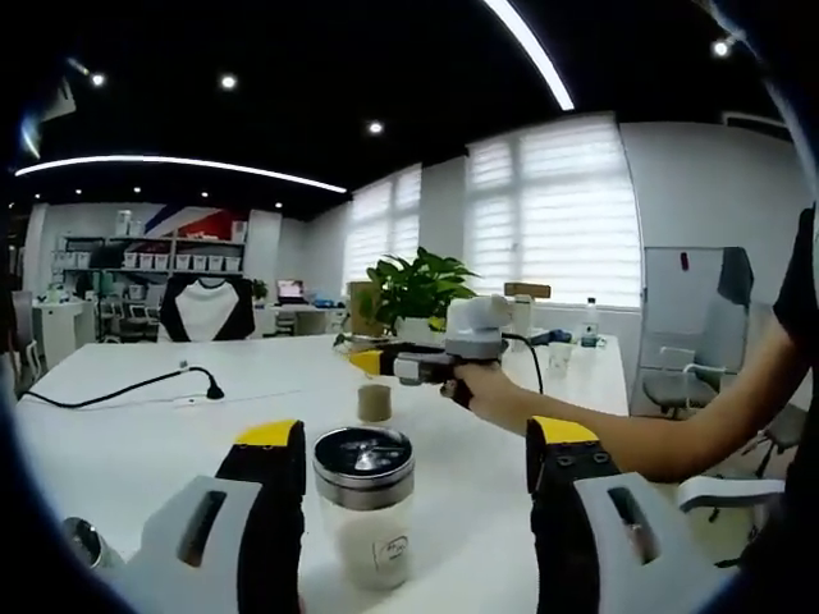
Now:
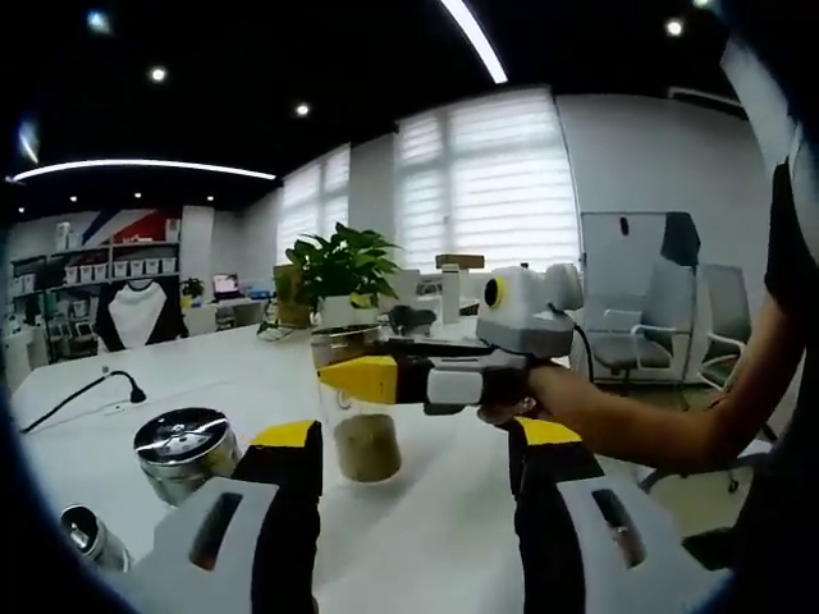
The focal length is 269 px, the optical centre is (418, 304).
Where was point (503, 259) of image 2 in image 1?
[569, 290]
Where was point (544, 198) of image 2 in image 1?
[610, 230]
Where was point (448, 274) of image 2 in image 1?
[520, 304]
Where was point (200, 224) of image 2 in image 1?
[267, 229]
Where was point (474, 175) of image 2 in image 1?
[542, 204]
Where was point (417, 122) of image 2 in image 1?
[488, 146]
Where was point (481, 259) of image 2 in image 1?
[548, 289]
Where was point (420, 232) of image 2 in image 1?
[489, 257]
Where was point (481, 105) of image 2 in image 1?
[549, 132]
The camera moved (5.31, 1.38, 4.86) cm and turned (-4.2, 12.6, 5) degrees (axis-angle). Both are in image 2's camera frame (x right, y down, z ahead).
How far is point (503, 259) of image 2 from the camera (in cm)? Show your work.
In image 1: (569, 290)
Lens distortion: too large to triangulate
Estimated depth ≈ 213.6 cm
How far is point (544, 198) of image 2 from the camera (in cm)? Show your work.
In image 1: (610, 230)
Lens distortion: too large to triangulate
Estimated depth ≈ 189.0 cm
